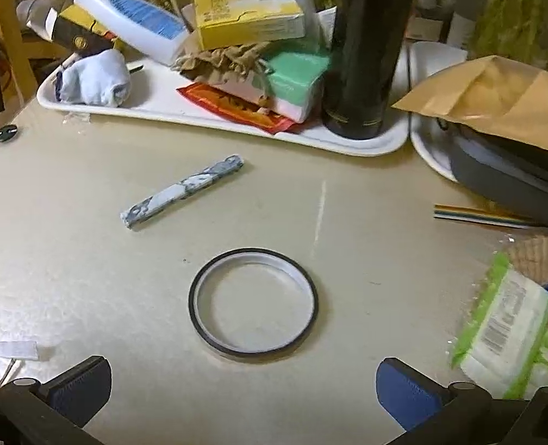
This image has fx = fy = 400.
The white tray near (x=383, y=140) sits 15 inches from the camera.
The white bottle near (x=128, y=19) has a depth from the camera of 16 inches.
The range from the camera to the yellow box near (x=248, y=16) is 13 inches.
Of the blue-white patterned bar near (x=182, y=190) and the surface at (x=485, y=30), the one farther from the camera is the surface at (x=485, y=30).
